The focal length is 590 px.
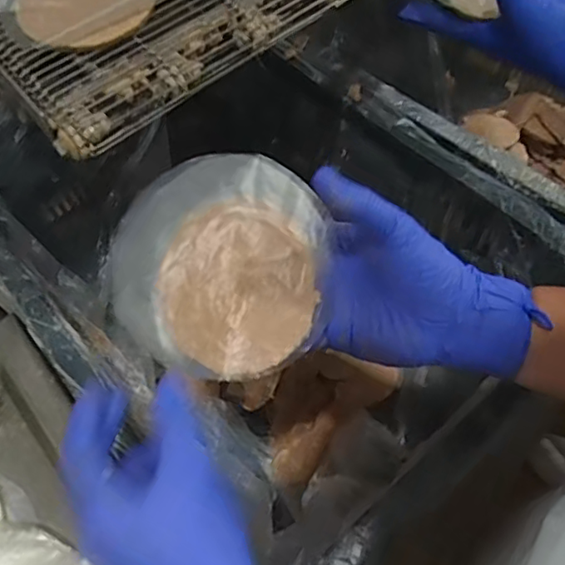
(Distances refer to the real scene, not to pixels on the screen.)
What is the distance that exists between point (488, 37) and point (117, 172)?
459 mm

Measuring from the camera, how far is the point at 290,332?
0.321 metres

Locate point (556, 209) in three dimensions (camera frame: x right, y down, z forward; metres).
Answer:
(0.222, -0.059, 0.473)

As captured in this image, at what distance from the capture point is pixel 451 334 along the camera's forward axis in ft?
1.017

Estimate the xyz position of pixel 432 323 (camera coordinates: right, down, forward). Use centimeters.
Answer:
(7.9, 2.1, 31.0)

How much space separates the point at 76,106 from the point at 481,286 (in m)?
0.251

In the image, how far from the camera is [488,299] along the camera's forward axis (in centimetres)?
30.8

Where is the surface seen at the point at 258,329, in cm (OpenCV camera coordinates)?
(-1.3, 2.5, 31.8)

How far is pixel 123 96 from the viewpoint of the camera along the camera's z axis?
353 mm

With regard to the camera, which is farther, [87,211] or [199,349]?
[87,211]

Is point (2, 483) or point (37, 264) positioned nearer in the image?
point (2, 483)

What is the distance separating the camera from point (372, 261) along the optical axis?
1.022 feet

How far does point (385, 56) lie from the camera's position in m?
0.809

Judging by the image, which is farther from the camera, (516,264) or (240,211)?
(516,264)

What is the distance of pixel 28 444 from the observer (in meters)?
0.451

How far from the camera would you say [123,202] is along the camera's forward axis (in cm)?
73.2

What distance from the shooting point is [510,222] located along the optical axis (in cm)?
47.6

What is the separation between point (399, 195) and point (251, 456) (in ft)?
1.005

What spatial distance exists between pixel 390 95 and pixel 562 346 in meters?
0.323

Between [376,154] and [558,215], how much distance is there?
175 millimetres

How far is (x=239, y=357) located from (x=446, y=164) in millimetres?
290

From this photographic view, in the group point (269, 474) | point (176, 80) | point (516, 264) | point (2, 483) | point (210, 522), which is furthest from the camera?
point (269, 474)

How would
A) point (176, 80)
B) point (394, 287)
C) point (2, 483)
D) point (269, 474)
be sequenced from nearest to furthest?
point (394, 287)
point (176, 80)
point (2, 483)
point (269, 474)
